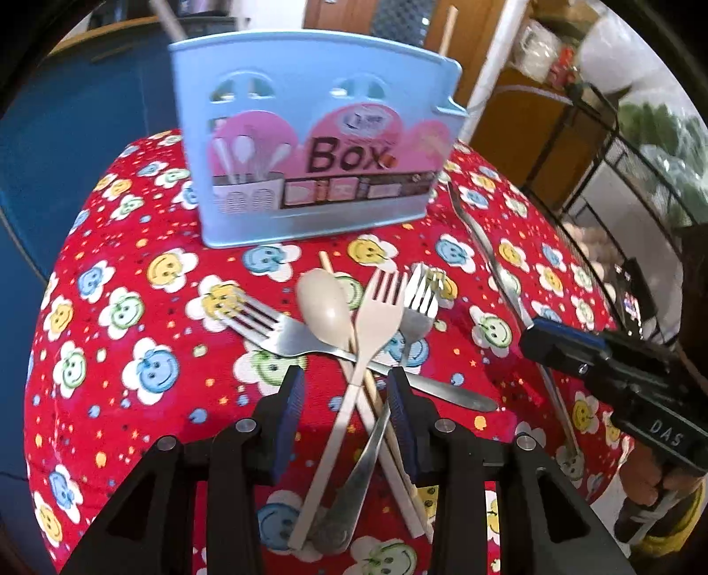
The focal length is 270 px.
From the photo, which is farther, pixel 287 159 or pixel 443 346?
pixel 443 346

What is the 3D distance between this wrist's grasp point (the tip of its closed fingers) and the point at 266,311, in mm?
60

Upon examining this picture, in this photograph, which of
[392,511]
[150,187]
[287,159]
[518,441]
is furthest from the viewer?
[150,187]

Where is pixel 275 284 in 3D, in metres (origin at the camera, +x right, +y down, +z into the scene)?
(-0.046, -0.011, 0.168)

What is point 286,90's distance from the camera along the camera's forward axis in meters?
0.102

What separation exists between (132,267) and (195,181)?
0.282ft

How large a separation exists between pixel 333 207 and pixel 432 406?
14.4cm

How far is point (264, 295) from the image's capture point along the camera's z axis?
0.532 ft

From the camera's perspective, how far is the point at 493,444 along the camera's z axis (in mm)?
70

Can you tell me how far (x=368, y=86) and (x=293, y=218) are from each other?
0.329 feet

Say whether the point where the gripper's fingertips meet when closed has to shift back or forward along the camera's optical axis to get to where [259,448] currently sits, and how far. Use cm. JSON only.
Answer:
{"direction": "back", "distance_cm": 6.0}

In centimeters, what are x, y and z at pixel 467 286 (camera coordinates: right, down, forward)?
(9.1, -1.2, 19.5)

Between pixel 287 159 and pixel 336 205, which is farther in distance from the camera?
pixel 336 205

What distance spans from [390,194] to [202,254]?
0.144 meters

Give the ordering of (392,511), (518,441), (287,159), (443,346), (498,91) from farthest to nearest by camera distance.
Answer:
(498,91), (443,346), (287,159), (392,511), (518,441)

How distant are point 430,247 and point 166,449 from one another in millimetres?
214

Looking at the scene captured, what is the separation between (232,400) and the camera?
124 mm

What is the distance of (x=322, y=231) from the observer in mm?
196

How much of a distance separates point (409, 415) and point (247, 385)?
0.282ft

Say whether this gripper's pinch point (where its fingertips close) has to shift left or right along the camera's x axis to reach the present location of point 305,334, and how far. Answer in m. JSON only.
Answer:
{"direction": "left", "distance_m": 0.023}

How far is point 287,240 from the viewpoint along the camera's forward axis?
19.1 centimetres

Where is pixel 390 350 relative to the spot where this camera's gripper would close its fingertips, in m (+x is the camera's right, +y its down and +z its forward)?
(0.024, -0.007, 0.024)

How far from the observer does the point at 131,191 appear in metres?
0.200

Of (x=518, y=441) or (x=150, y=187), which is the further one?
(x=150, y=187)

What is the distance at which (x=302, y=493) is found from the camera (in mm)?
104

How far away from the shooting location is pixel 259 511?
0.095 m

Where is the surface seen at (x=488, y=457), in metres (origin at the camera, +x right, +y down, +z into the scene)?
(0.043, 0.047, 0.065)
